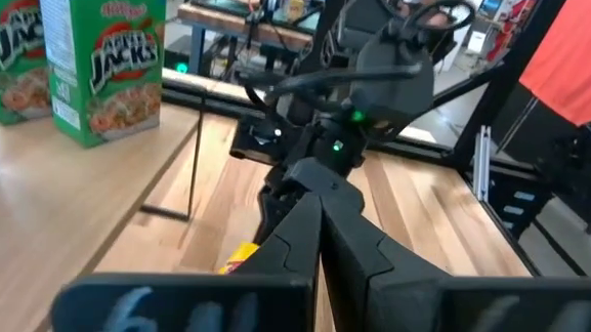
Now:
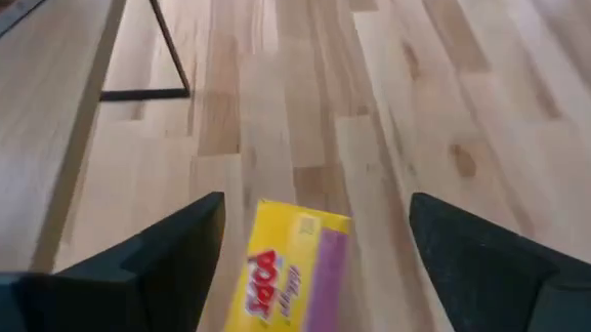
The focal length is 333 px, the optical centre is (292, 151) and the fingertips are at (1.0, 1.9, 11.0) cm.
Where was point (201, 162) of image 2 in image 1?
[180, 270]
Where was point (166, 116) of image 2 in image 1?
[165, 230]
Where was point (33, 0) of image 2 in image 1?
[142, 127]
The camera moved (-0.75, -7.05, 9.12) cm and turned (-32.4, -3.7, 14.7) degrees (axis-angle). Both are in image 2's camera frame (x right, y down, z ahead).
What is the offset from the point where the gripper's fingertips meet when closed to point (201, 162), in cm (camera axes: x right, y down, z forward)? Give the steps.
Same point in image 1: (180, 270)
Lens distortion: small
Corrected for the turn = (180, 270) rotated by (32.4, 3.7, -14.7) degrees = (217, 98)
Shift in y = 98 - 162 = -64 px
Pixels from centre = 98 - 151 = -53 px
Depth = (focal length · move down - pixels from centre · move ahead) / shift = (333 · (-7.05) - (-53) · 9.12) / (-64) = (-2347.65 - (-483.36)) / (-64) = -1864.29 / (-64) = 29.1 cm
Right of the camera = (x - centre x) · depth / focal length = (201 - 292) · 29.1 / 333 = -8.0 cm
Down from the camera = (y - centre y) · depth / focal length = (162 - 151) · 29.1 / 333 = 1.0 cm
From the fingertips = (right, down, depth) - fingertips = (-8.0, 1.0, 29.1) - (1.0, 1.9, 11.0) = (-9.0, -0.9, 18.1) cm
Would the fingertips close on that exact spot? no
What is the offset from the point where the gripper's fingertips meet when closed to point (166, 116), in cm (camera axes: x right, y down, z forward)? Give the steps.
Same point in image 1: (165, 230)
Lens distortion: small
Corrected for the turn = (165, 230) rotated by (32.4, 3.7, -14.7) degrees = (188, 66)
Shift in y = 66 - 116 = -50 px
Pixels from centre = 66 - 151 = -85 px
Depth = (focal length · move down - pixels from centre · move ahead) / shift = (333 · (-7.05) - (-85) · 9.12) / (-50) = (-2347.65 - (-775.2)) / (-50) = -1572.45 / (-50) = 31.4 cm
Right of the camera = (x - centre x) · depth / focal length = (166 - 292) · 31.4 / 333 = -11.9 cm
Down from the camera = (y - centre y) · depth / focal length = (116 - 151) · 31.4 / 333 = -3.3 cm
From the fingertips = (right, down, depth) - fingertips = (-11.9, -3.3, 31.4) - (1.0, 1.9, 11.0) = (-12.9, -5.2, 20.4) cm
Would the fingertips close on that exact spot? no
